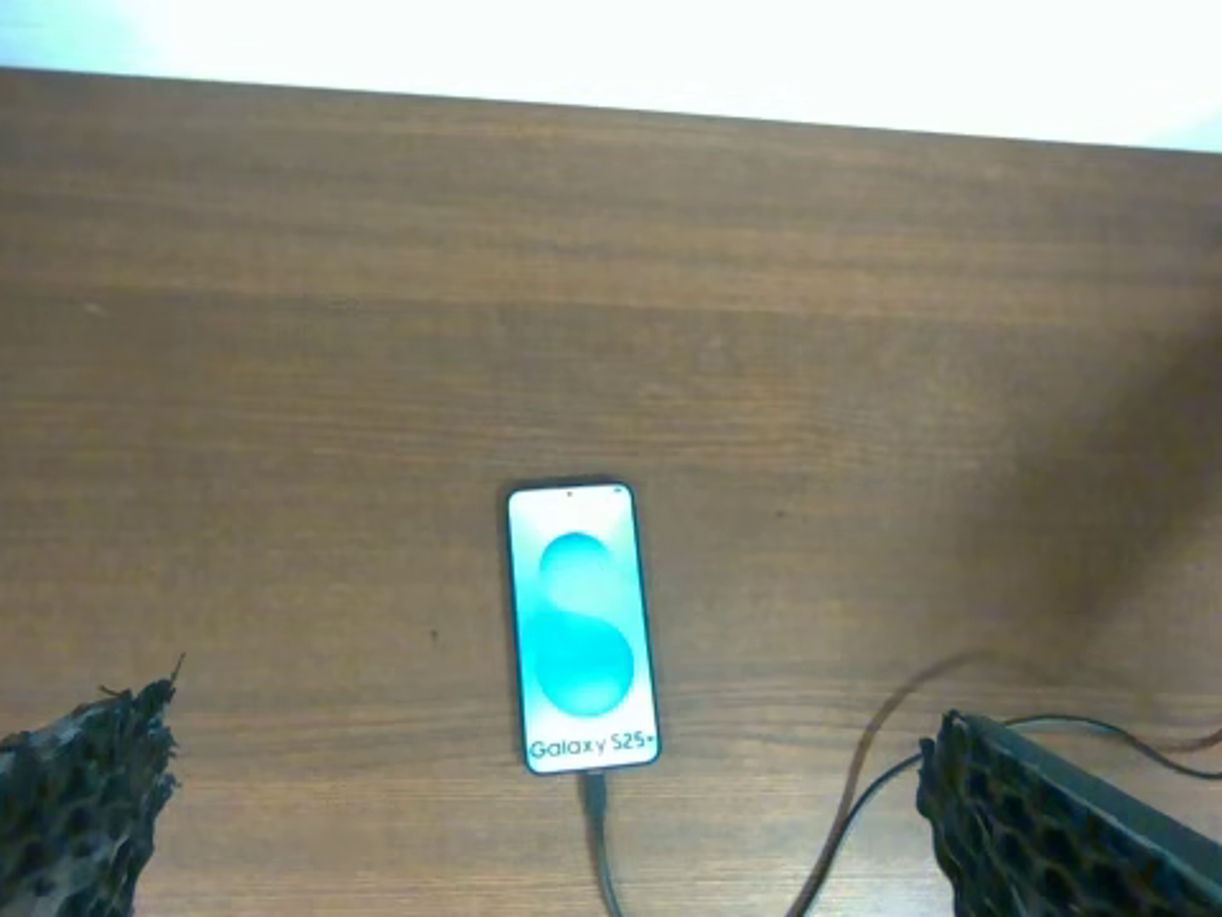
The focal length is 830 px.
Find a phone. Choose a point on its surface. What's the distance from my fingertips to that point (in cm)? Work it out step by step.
Where the fingertips would meet: at (551, 752), depth ≈ 9.5 cm
Phone: at (589, 704), depth ≈ 46.0 cm
Forward = object depth − fingertip depth = 46.0 − 9.5 = 36.5 cm
Right of the fingertips ≈ 1.7 cm
Down from the fingertips ≈ 10.2 cm
Distance = √(forward² + right² + down²) = √(36.5² + 1.7² + 10.2²) = 37.9 cm
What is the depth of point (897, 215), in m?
0.576
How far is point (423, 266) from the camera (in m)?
0.523
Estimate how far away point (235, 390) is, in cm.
48.8
